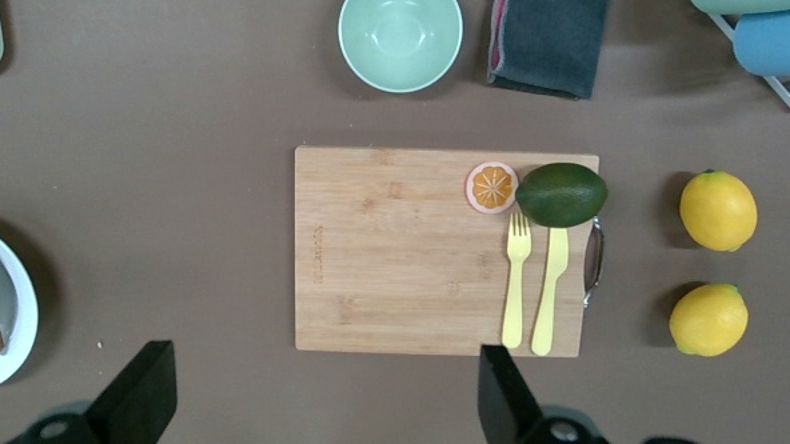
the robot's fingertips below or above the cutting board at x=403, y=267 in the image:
below
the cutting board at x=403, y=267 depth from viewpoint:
579 millimetres
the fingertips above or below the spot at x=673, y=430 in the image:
above
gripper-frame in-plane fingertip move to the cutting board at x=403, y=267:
57 millimetres to the right; 98 millimetres down
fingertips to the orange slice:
421 millimetres
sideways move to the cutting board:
57 millimetres to the right
